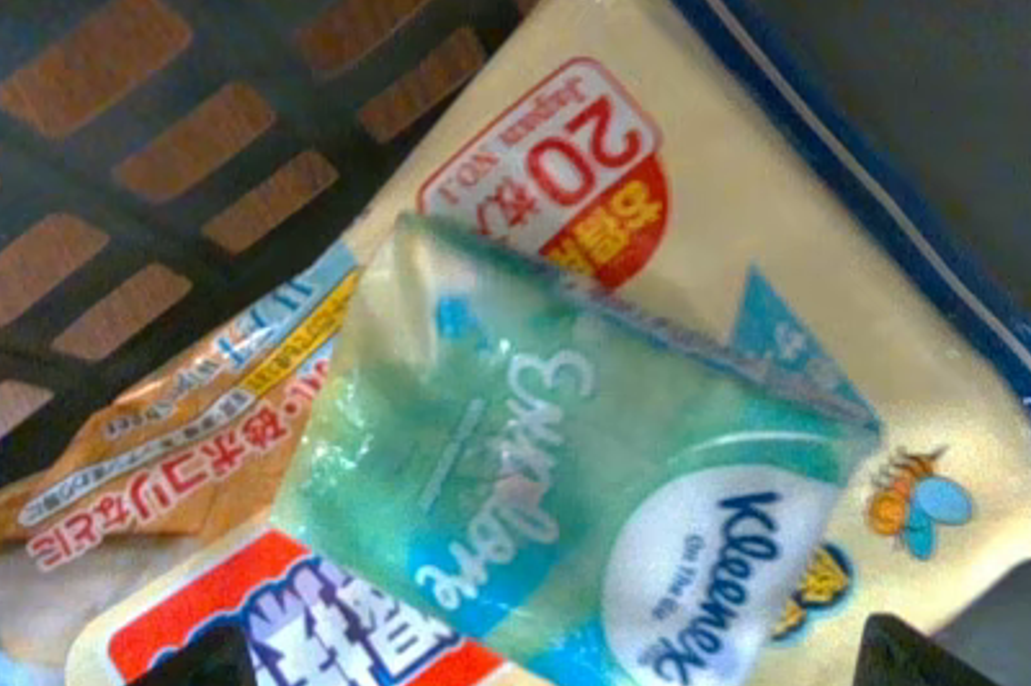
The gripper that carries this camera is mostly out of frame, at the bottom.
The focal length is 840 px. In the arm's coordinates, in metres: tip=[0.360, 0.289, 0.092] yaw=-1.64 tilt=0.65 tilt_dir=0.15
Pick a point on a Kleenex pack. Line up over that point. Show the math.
Kleenex pack: at (586, 499)
Where the gripper would land: (574, 646)
Error right in the picture ≈ 0.003 m
Error up in the picture ≈ 0.020 m
Picture right, in the arm's axes = (cos(yaw), sin(yaw)) = (cos(-1.64), sin(-1.64)) = (-0.069, -0.998)
Picture up, in the arm's axes = (-sin(yaw), cos(yaw)) = (0.998, -0.069)
Move = error right × picture right + error up × picture up = 0.003 × (-0.069, -0.998) + 0.020 × (0.998, -0.069) = (0.020, -0.004) m
Target = tip + move = (0.360, 0.289) + (0.020, -0.004) = (0.380, 0.285) m
Length of the move = √(0.020² + (-0.004)²) = 0.02040 m
Lined up already (within 0.02 m)? 0.02040 ≥ 0.02, so no
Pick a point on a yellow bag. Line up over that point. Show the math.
Yellow bag: at (967, 390)
Where the gripper would land: (574, 646)
Error right in the picture ≈ 0.061 m
Error up in the picture ≈ 0.038 m
Picture right, in the arm's axes = (cos(yaw), sin(yaw)) = (cos(-1.64), sin(-1.64)) = (-0.069, -0.998)
Picture up, in the arm's axes = (-sin(yaw), cos(yaw)) = (0.998, -0.069)
Move = error right × picture right + error up × picture up = 0.061 × (-0.069, -0.998) + 0.038 × (0.998, -0.069) = (0.034, -0.064) m
Target = tip + move = (0.360, 0.289) + (0.034, -0.064) = (0.394, 0.225) m
Length of the move = √(0.034² + (-0.064)²) = 0.072 m
Lined up already (within 0.02 m)? 0.072 ≥ 0.02, so no
